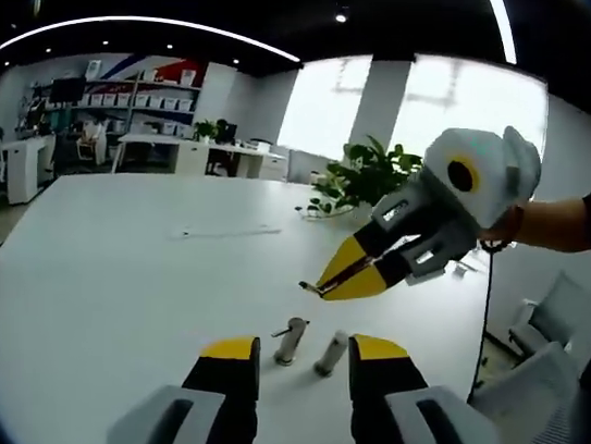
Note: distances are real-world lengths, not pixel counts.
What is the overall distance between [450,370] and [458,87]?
294.0 centimetres

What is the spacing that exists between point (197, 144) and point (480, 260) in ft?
10.090

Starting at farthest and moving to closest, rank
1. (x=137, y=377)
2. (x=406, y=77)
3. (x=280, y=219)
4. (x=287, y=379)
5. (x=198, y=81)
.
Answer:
(x=198, y=81) → (x=406, y=77) → (x=280, y=219) → (x=287, y=379) → (x=137, y=377)

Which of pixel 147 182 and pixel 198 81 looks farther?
pixel 198 81

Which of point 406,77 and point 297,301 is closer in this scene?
point 297,301

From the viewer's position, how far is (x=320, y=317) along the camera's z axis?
0.338 m

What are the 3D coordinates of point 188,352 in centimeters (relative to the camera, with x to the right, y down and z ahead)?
(-12.3, 14.6, 21.2)

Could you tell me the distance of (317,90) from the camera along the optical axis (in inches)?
146.39

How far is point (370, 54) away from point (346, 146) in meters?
3.128

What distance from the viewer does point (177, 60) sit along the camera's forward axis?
12.605ft

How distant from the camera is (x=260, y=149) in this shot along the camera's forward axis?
3.913 metres

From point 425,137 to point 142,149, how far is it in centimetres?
427.4

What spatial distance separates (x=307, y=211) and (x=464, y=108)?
242.6 cm

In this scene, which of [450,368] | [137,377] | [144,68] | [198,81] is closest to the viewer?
[137,377]

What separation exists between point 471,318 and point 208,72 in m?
6.012

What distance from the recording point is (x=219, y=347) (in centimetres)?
8.4

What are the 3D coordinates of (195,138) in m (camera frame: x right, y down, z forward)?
(-1.560, -1.319, 3.205)

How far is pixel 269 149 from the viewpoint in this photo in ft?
13.483

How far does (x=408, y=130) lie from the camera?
239.6 cm

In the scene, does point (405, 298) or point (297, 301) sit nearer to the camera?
point (297, 301)

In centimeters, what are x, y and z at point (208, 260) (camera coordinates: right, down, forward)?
(-16.1, 7.0, 40.0)

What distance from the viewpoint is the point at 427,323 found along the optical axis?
14.89 inches

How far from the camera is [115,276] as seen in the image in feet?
0.887
